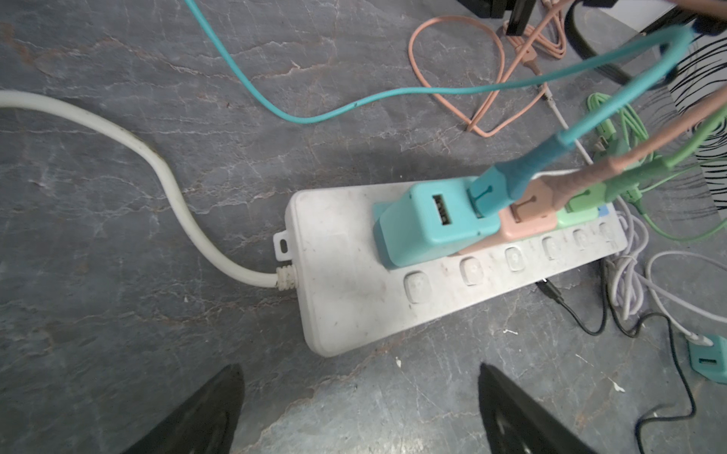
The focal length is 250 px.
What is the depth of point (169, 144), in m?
0.14
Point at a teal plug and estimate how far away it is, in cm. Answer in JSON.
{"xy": [430, 224], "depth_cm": 9.7}
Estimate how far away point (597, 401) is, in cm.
21.7
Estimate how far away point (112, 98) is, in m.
0.14
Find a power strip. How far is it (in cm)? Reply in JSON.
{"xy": [362, 301], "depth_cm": 12.8}
